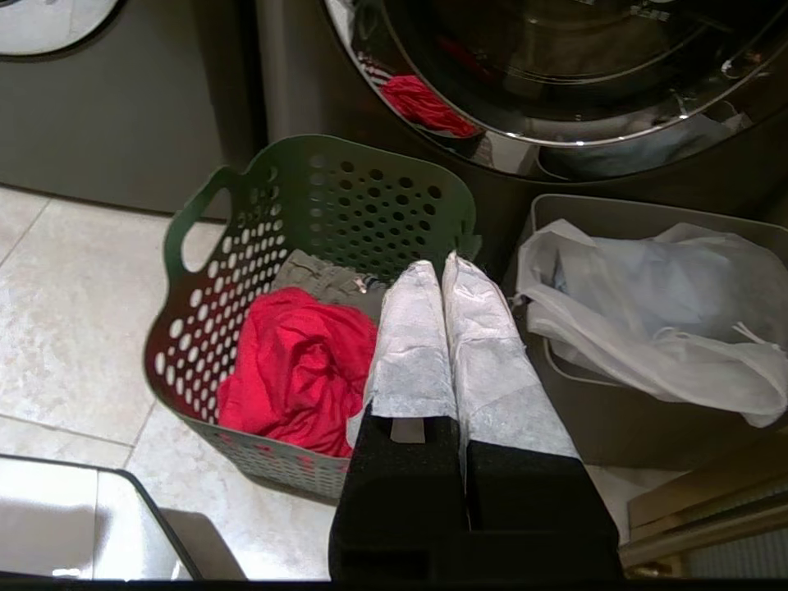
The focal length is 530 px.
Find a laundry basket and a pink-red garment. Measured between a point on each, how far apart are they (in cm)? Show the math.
Laundry basket: pixel (348, 202), depth ≈ 73.0 cm
Pink-red garment: pixel (410, 97), depth ≈ 62.2 cm
Offset in the image plane ≈ 13.3 cm
Depth offset = 73.0 − 62.2 = 10.8 cm
Straight-line distance = √(offset in the image plane² + depth offset²) = √(13.3² + 10.8²) = 17.1 cm
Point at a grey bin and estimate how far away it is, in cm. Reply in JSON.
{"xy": [636, 432], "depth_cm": 64.7}
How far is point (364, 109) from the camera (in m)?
0.66
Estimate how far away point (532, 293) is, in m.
0.56
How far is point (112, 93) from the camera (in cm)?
72.5
